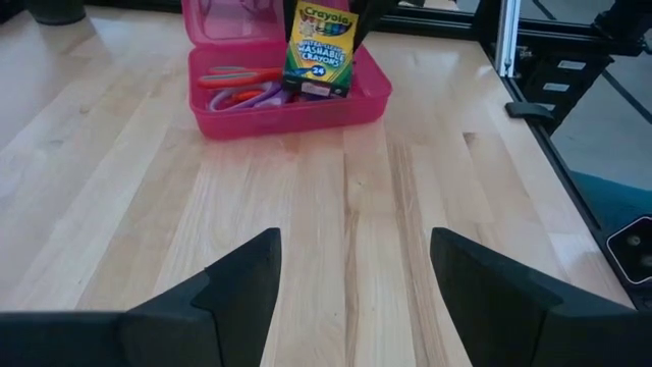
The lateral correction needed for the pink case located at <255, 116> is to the left.
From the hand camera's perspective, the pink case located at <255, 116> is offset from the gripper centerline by 0.8 cm up.
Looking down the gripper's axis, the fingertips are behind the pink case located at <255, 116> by 23.7 cm.
